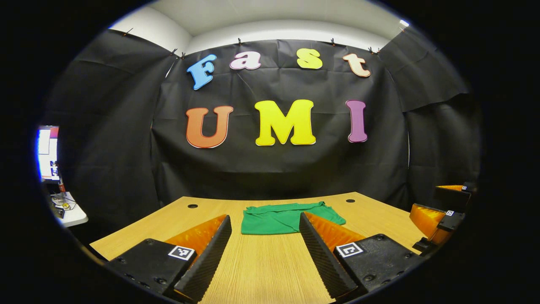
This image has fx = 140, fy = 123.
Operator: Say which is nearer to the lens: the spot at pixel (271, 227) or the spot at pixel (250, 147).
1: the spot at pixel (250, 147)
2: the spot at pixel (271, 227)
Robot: 2
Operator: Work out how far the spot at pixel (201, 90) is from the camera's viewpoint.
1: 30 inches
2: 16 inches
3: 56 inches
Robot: 1
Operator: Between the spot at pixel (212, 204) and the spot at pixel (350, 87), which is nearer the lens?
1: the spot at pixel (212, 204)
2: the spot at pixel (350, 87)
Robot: 1
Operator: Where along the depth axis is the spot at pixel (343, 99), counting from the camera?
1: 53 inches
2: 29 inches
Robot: 2
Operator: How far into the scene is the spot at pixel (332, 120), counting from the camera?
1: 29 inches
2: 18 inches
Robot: 1
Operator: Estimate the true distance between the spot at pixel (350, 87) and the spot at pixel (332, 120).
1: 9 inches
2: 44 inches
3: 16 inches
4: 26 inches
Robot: 3
